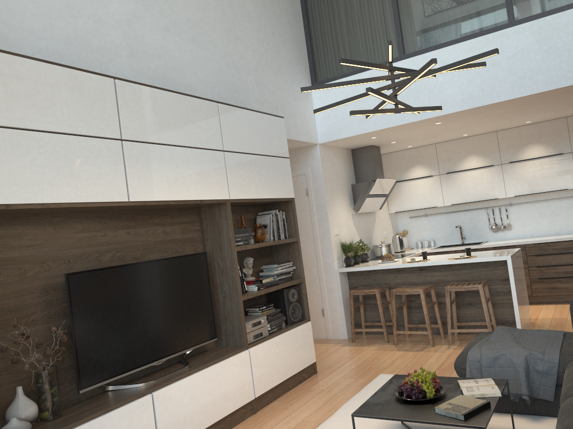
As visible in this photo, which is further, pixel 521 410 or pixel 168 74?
pixel 168 74

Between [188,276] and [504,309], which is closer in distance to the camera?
[188,276]

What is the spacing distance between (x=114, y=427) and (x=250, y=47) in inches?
148

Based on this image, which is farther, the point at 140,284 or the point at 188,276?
the point at 188,276

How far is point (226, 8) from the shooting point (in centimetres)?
482

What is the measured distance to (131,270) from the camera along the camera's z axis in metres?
3.27

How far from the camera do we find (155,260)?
3454mm

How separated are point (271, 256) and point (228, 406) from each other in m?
1.64

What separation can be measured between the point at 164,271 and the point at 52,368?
3.26 ft

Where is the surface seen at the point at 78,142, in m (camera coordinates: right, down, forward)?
(-1.18, -0.41, 2.82)

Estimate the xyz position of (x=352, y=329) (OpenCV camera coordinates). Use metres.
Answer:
(0.77, 1.34, 5.77)

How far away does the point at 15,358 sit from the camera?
265 cm

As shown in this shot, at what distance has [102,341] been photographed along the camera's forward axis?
3.01m

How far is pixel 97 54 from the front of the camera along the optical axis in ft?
11.3

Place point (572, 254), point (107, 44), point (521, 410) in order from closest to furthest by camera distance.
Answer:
point (521, 410), point (107, 44), point (572, 254)

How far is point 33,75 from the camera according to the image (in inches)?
104

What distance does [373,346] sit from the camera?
5494 mm

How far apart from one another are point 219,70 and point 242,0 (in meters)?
0.99

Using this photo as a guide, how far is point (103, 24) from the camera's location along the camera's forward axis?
3.52 meters

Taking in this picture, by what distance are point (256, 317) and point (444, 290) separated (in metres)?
2.46

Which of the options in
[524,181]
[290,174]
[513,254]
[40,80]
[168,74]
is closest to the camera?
[40,80]

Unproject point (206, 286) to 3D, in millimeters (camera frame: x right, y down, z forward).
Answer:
(-623, 558, 3851)

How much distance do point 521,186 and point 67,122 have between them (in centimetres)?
600
